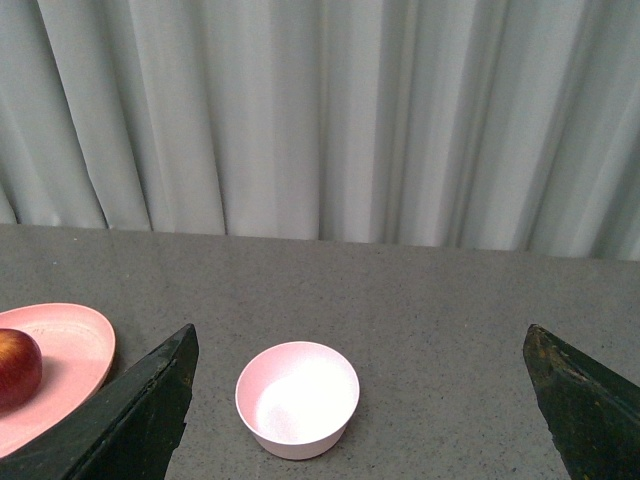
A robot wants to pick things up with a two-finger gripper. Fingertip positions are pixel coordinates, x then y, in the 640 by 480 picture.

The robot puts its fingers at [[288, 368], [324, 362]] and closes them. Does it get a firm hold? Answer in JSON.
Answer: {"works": false, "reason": "too_narrow"}

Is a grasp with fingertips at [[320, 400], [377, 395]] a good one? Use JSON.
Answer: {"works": true}

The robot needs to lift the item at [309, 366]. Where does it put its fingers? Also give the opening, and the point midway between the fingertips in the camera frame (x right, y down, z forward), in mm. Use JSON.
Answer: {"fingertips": [[333, 403], [367, 401]], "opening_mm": 35, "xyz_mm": [30, 161, 405]}

